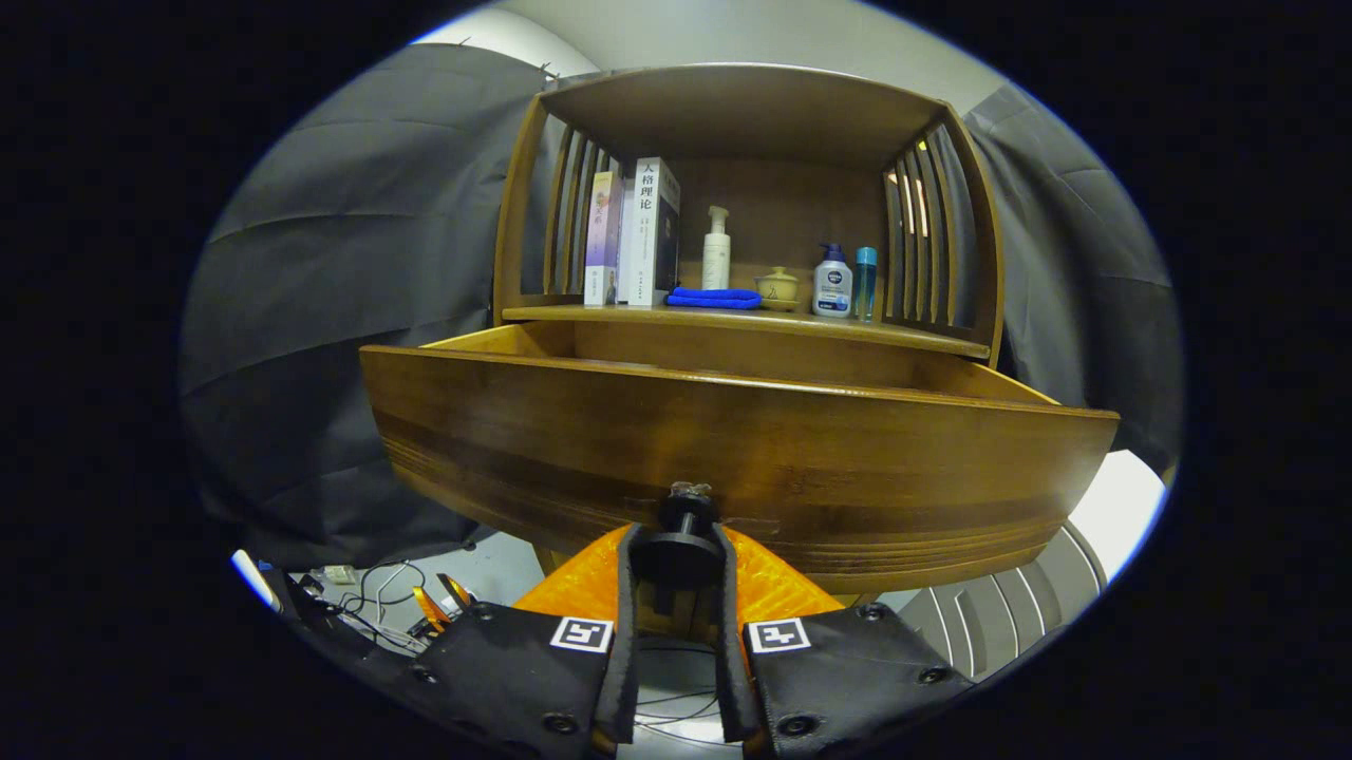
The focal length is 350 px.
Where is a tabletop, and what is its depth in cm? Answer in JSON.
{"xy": [592, 314], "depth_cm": 32.4}
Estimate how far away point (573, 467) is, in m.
0.158
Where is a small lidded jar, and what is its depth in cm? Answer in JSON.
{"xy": [778, 285], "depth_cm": 50.9}
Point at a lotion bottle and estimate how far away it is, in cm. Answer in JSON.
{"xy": [832, 281], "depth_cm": 48.8}
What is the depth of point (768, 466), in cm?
14.0
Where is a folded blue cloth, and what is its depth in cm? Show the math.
Location: (714, 299)
Edge pixels: (668, 296), (761, 301)
Apparent size = √((761 - 668)² + (301 - 296)²) = 93 px
Physical size ≈ 13.4 cm
Depth = focal length × physical size / apparent size = 350 × 13.4 / 93 = 50.4 cm
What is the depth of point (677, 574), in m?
0.110
